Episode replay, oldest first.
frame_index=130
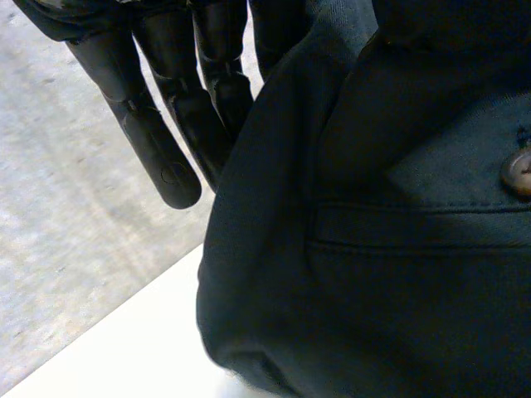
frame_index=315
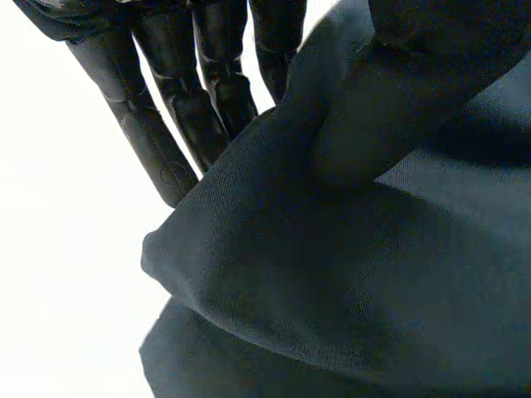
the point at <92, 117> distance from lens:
47.1 cm
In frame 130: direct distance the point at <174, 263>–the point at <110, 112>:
25.1 cm
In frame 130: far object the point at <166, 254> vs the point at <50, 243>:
The point at <166, 254>
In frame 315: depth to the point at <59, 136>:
45.6 cm
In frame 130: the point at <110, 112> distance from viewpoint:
48.9 cm
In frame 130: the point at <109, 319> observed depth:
42.9 cm
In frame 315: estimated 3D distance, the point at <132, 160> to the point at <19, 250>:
19.9 cm
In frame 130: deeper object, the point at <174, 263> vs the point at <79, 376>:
The point at <174, 263>
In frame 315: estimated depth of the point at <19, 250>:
45.3 cm
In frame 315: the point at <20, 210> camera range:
44.7 cm
